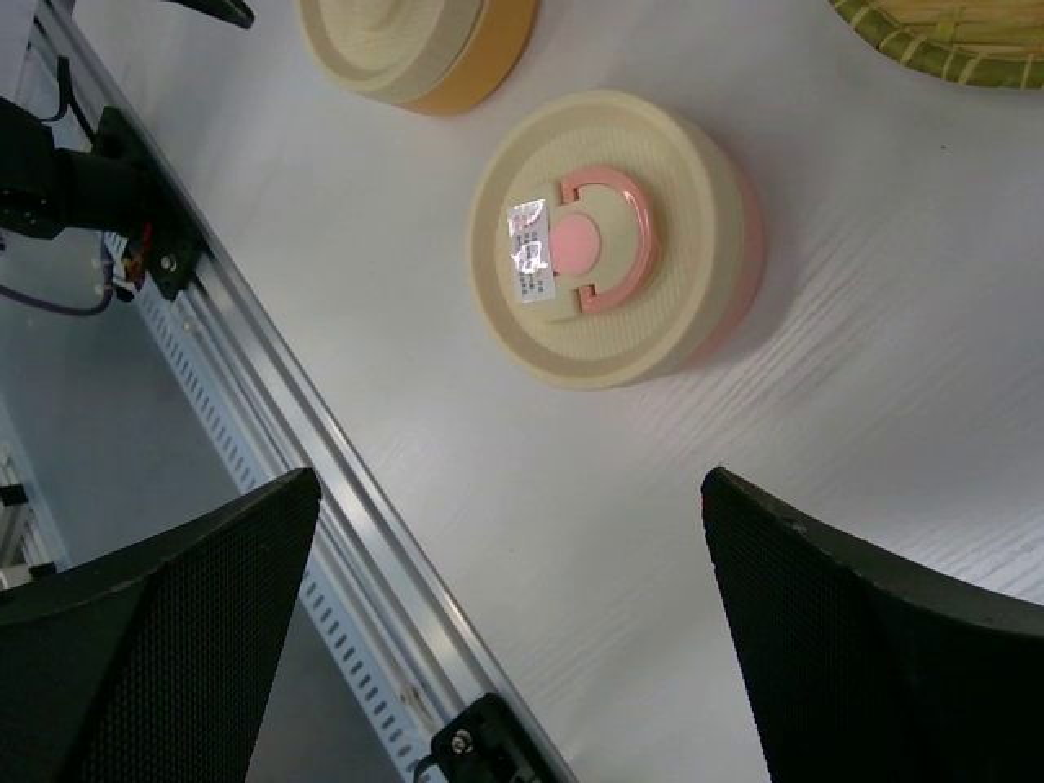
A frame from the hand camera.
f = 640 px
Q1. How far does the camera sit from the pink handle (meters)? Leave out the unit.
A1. 0.242

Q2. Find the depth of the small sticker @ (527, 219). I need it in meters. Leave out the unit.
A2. 0.262

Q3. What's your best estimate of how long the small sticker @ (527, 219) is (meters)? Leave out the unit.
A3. 0.041

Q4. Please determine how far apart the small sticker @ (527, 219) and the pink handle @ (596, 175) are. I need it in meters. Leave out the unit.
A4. 0.034

